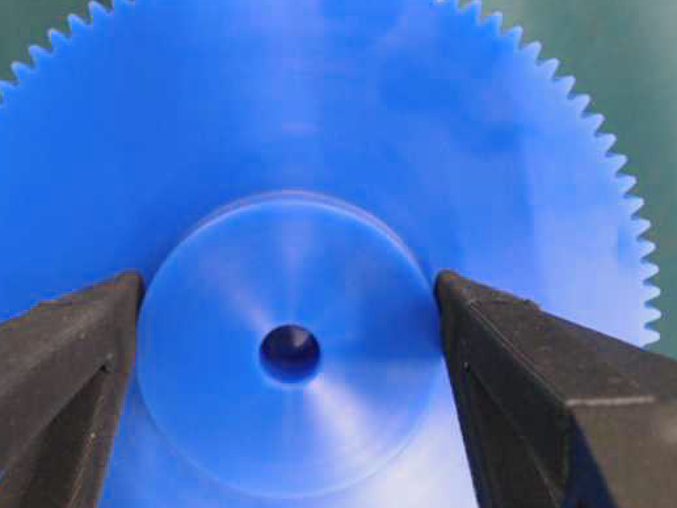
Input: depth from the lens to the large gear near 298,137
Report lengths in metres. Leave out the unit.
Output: 0.161
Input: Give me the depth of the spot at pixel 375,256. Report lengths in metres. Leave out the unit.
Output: 0.154
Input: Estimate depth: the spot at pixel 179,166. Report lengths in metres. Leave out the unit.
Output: 0.161
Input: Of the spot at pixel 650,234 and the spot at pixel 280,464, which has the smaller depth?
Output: spot at pixel 280,464
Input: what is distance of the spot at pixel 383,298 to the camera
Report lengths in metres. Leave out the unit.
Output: 0.155
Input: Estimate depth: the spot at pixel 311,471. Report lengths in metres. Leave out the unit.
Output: 0.158
